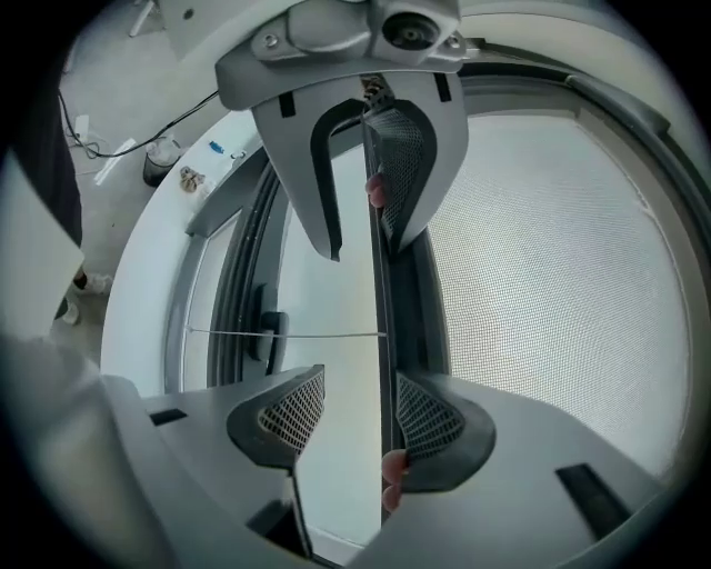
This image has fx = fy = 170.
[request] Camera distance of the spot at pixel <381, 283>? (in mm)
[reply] 117 millimeters
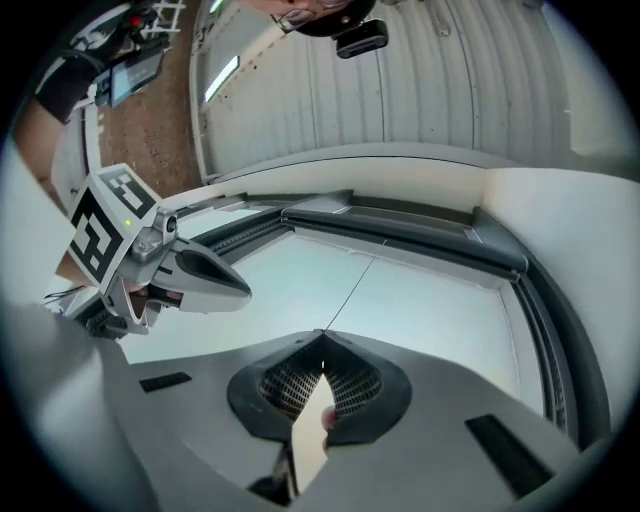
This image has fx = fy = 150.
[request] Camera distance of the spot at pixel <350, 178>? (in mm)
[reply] 1088 millimeters
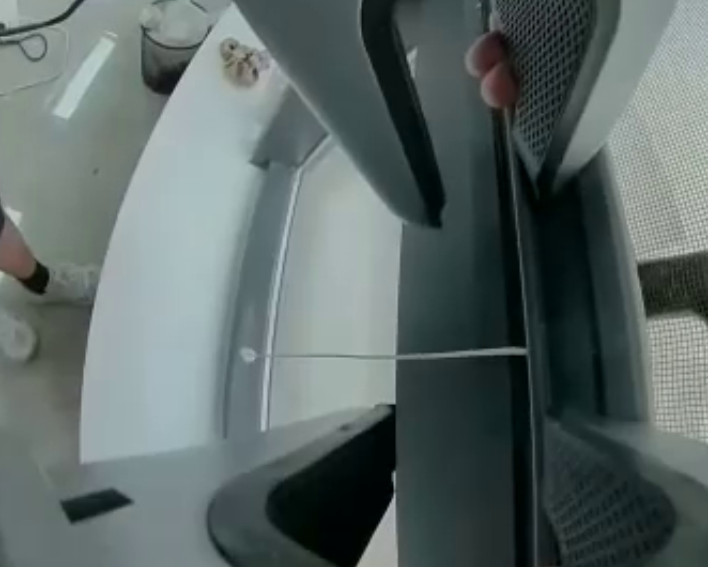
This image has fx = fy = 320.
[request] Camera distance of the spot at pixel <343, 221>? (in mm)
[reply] 584 millimeters
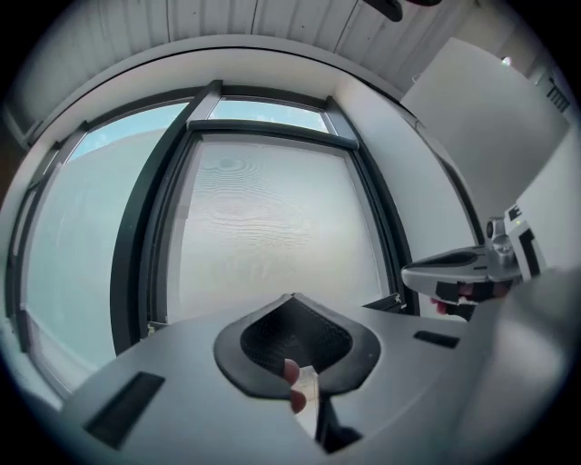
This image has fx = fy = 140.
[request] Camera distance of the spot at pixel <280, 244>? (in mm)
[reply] 446 millimeters
